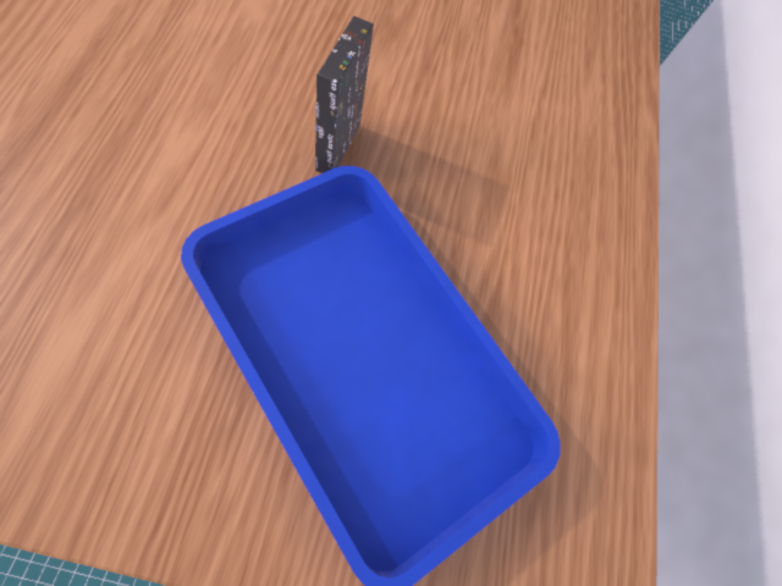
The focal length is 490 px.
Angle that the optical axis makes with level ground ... 66 degrees
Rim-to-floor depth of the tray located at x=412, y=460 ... 2.5 centimetres
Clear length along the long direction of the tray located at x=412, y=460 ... 24.8 centimetres
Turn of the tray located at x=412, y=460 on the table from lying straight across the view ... 57 degrees
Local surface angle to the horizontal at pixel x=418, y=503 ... 0 degrees
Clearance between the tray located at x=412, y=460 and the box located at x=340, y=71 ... 1.3 centimetres
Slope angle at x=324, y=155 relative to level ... 90 degrees
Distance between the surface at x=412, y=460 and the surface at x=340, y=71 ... 26.1 centimetres
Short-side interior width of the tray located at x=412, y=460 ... 14.0 centimetres
